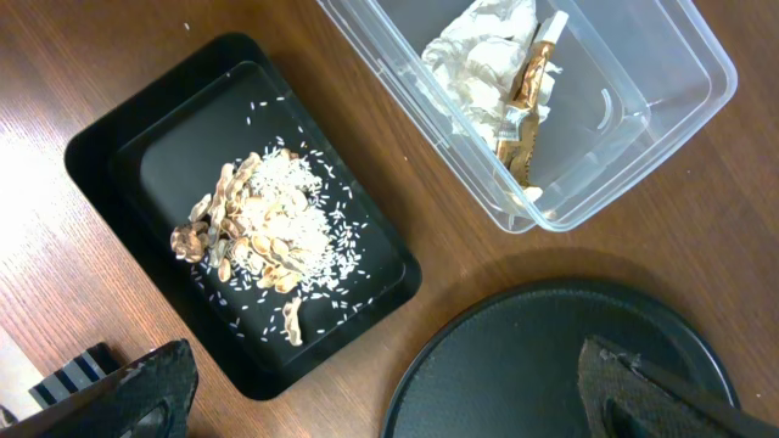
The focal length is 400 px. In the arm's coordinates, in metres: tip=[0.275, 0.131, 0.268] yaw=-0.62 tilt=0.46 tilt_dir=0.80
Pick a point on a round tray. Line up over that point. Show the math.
Round tray: at (488, 383)
Going straight down, the gripper lands at: (364, 253)
Offset right in the image ≈ 0.123 m
Offset up in the image ≈ -0.127 m
Image right, in the arm's axes = (cos(yaw), sin(yaw)) = (cos(-0.62), sin(-0.62)) = (0.814, -0.581)
Image up, in the arm's axes = (-sin(yaw), cos(yaw)) = (0.581, 0.814)
Move = offset right × image right + offset up × image up = 0.123 × (0.814, -0.581) + (-0.127) × (0.581, 0.814) = (0.026, -0.175) m
Target = tip + move = (0.275, 0.131) + (0.026, -0.175) = (0.301, -0.044) m
Length of the move = √(0.026² + (-0.175)²) = 0.177 m
Lined up to begin with (within 0.02 m)? 0.177 ≥ 0.02, so no
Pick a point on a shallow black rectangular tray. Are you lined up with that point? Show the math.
Shallow black rectangular tray: at (147, 157)
Going straight down, the gripper lands at: (364, 253)
Offset right in the image ≈ -0.199 m
Offset up in the image ≈ 0.085 m
Image right, in the arm's axes = (cos(yaw), sin(yaw)) = (cos(-0.62), sin(-0.62)) = (0.814, -0.581)
Image up, in the arm's axes = (-sin(yaw), cos(yaw)) = (0.581, 0.814)
Move = offset right × image right + offset up × image up = -0.199 × (0.814, -0.581) + 0.085 × (0.581, 0.814) = (-0.113, 0.185) m
Target = tip + move = (0.275, 0.131) + (-0.113, 0.185) = (0.162, 0.316) m
Length of the move = √((-0.113)² + 0.185²) = 0.217 m
Lined up (within 0.02 m)? 0.217 ≥ 0.02, so no
